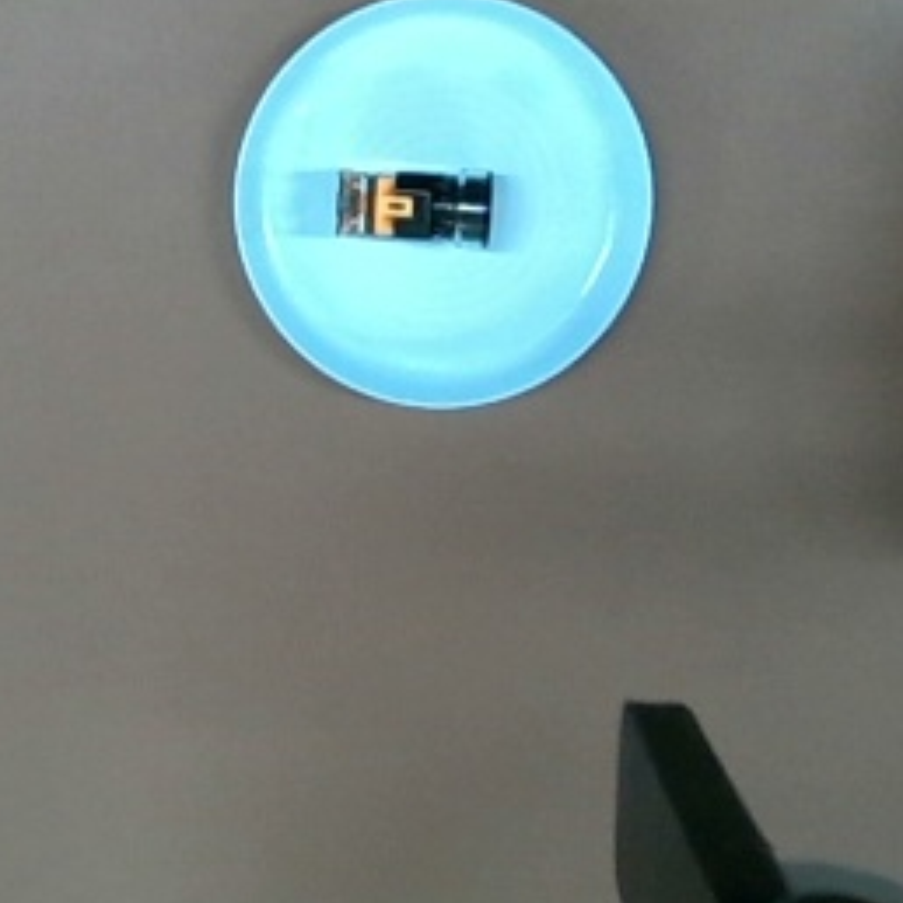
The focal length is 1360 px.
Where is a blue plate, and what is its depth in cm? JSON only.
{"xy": [439, 82], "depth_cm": 61.0}
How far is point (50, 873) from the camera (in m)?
0.660
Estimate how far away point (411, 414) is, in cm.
63.4
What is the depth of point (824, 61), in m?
0.614
